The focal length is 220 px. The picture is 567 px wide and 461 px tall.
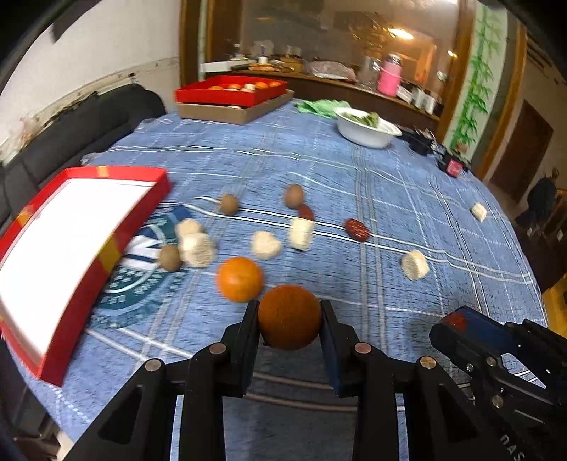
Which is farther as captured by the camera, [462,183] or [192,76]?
[192,76]

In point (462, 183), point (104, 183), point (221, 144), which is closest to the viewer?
point (104, 183)

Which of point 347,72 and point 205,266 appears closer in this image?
point 205,266

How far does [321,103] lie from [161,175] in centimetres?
49.9

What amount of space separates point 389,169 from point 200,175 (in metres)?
0.308

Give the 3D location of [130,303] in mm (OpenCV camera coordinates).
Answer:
(-128, 43, 144)

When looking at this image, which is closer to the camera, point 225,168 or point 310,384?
point 310,384

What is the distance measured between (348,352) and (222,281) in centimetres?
9.7

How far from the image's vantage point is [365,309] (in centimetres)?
16.3

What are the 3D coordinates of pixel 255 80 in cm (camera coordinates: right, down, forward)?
(-9.1, -52.0, 51.0)

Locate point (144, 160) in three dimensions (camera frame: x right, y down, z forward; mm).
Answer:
(-240, -156, 291)

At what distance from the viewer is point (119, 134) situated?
79.1cm

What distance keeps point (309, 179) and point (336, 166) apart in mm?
69

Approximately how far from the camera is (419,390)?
0.054 metres

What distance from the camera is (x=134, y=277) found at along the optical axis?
15.9 cm

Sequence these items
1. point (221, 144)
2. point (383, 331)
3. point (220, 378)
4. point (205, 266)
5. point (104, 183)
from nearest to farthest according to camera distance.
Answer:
point (220, 378)
point (383, 331)
point (205, 266)
point (104, 183)
point (221, 144)

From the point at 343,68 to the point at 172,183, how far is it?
40.97 inches

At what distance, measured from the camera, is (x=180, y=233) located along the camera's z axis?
0.600 feet

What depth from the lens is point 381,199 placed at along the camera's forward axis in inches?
10.53

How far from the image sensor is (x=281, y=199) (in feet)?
0.786

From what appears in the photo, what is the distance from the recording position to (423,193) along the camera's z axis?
0.973 feet

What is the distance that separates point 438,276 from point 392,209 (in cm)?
10.8

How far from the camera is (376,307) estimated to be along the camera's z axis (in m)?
0.165
